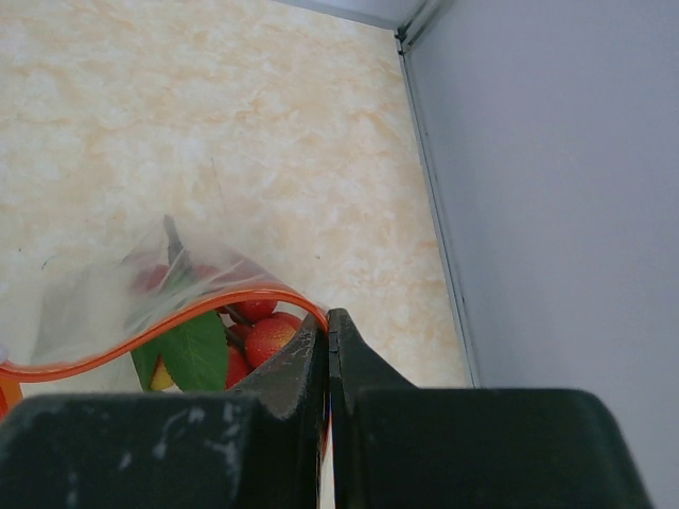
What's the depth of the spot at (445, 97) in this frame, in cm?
60.3 cm
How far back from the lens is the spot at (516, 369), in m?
0.502 m
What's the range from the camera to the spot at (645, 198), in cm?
37.0 cm
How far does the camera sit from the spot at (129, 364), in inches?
13.9 in
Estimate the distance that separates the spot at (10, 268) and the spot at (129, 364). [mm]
123 mm
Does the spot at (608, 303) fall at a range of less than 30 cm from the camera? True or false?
False
